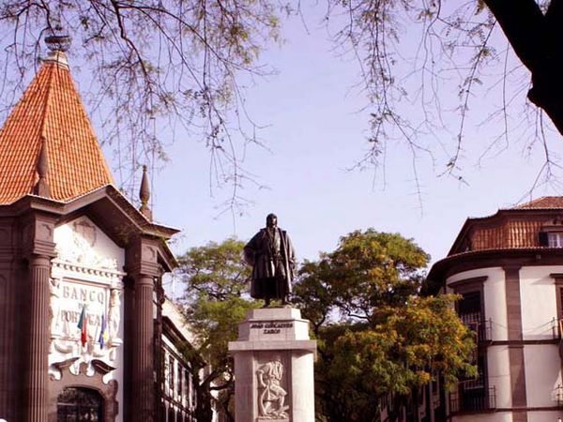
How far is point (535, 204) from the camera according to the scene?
49.6 metres

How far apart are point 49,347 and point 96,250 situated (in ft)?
13.6

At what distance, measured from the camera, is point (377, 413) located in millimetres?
49406

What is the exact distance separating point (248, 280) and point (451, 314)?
348 inches

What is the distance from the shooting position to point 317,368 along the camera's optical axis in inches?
1713

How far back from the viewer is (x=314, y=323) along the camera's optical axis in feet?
149

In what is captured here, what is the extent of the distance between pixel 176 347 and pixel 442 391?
1268 cm

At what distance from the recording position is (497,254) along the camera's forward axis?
1874 inches

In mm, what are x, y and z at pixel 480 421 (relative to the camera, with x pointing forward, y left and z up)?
(46125, -8456, -8934)

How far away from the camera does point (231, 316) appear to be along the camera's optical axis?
42469mm

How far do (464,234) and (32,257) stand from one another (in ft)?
77.5

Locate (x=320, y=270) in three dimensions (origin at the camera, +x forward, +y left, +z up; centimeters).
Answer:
(4544, -163, -249)

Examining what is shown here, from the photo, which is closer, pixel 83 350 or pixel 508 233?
pixel 83 350

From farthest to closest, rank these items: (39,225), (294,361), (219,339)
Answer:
(219,339) → (39,225) → (294,361)

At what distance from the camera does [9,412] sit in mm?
34281

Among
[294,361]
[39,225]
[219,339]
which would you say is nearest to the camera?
[294,361]

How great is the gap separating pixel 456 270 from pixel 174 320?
81.7 feet

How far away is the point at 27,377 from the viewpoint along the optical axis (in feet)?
112

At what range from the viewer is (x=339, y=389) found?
144 feet

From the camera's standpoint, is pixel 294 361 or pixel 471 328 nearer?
pixel 294 361

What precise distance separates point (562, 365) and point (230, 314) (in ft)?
47.4

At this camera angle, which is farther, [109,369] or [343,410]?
[343,410]

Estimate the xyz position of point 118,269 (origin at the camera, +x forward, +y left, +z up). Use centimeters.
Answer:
(3831, 573, -207)
